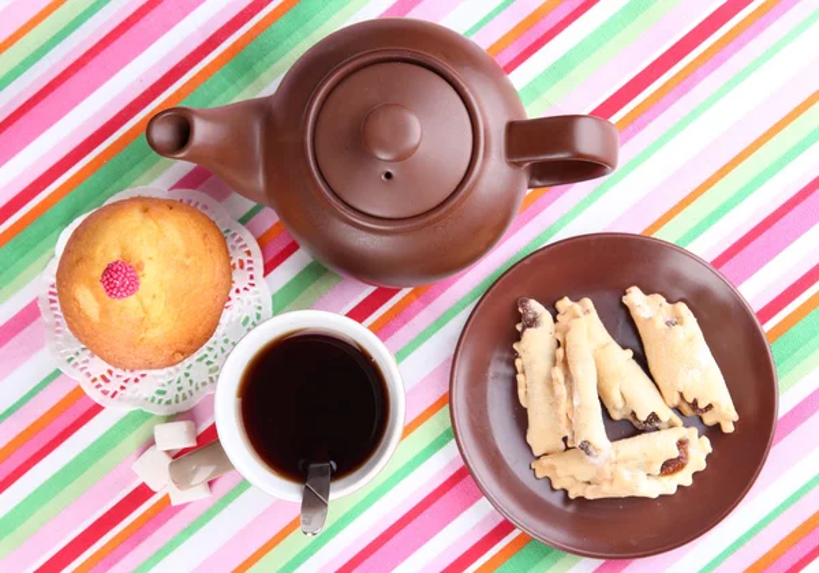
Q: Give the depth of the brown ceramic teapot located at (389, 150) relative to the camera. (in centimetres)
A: 47.8 cm
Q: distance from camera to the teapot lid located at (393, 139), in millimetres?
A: 477 mm
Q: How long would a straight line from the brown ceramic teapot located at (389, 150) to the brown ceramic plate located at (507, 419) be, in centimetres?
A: 20.1 cm
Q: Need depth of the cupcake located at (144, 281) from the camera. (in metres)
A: 0.558 m
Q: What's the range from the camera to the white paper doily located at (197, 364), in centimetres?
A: 61.8 cm
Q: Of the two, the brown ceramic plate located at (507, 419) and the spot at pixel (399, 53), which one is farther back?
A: The brown ceramic plate located at (507, 419)
